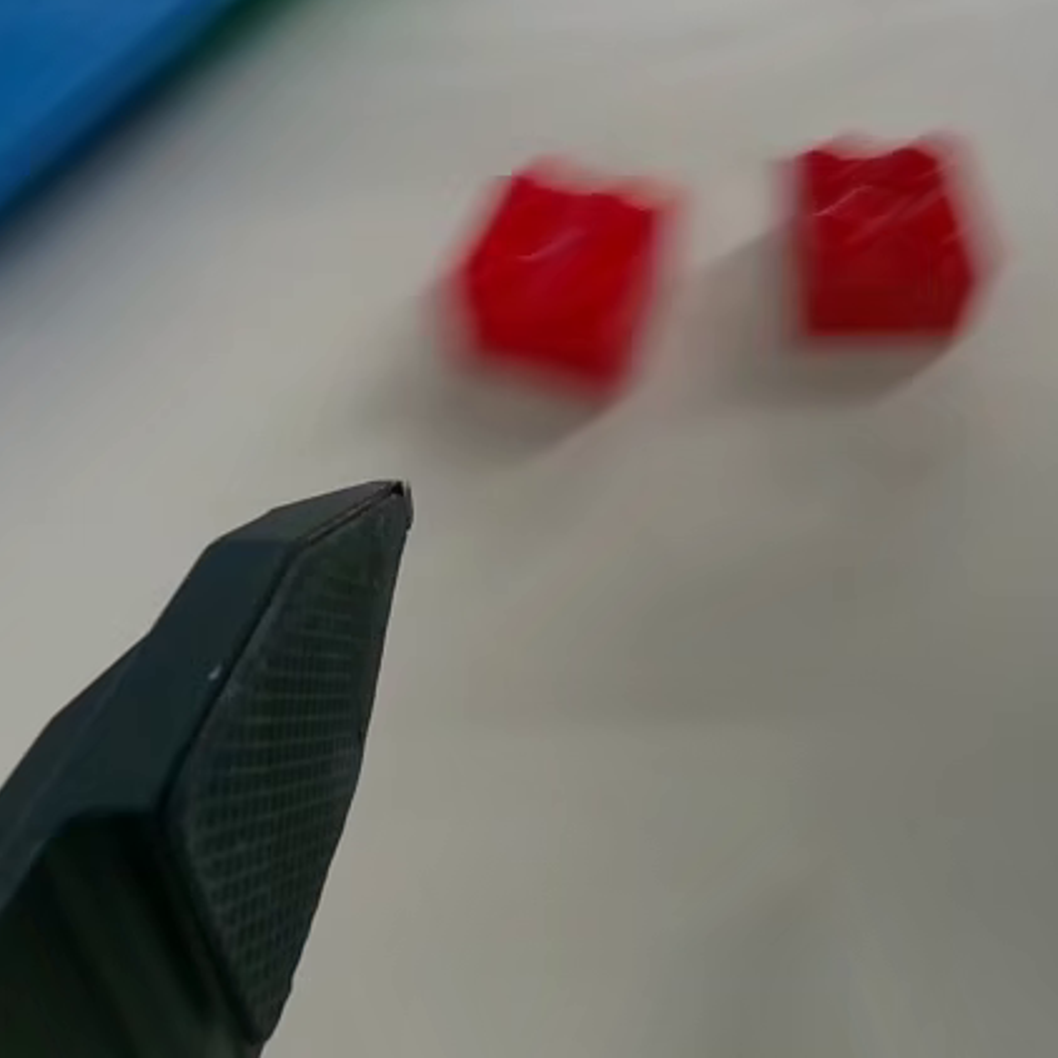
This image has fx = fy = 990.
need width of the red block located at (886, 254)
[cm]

Approx. 3.0 centimetres

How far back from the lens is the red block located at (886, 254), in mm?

Approx. 163 millimetres

